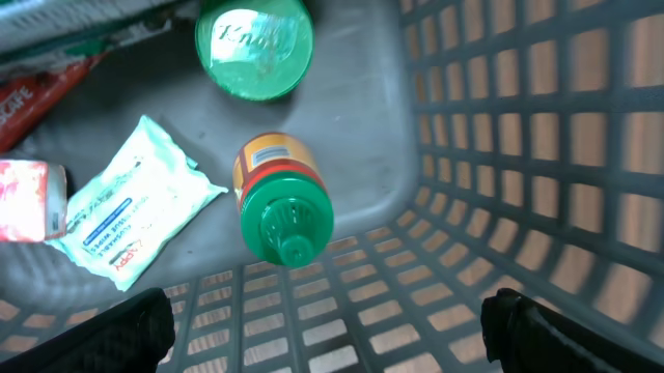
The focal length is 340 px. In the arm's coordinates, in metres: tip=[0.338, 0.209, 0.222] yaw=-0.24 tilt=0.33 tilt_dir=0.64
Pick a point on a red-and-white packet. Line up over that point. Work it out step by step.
Red-and-white packet: pixel (33, 179)
Where the gripper would land: (299, 226)
Gap right in the picture ≈ -0.168 m
Gap up in the picture ≈ 0.010 m
Picture right, in the arm's axes = (cos(yaw), sin(yaw)) = (cos(-0.24), sin(-0.24)) = (0.971, -0.238)
Picture up, in the arm's axes = (-sin(yaw), cos(yaw)) = (0.238, 0.971)
Move = gap right * picture right + gap up * picture up = -0.168 * (0.971, -0.238) + 0.010 * (0.238, 0.971) = (-0.161, 0.050) m
Target = tip + move = (0.338, 0.209) + (-0.161, 0.050) = (0.177, 0.259) m
Length of the move = sqrt((-0.161)^2 + 0.050^2) = 0.169 m
Lined up to begin with (within 0.02 m)? 0.169 >= 0.02, so no
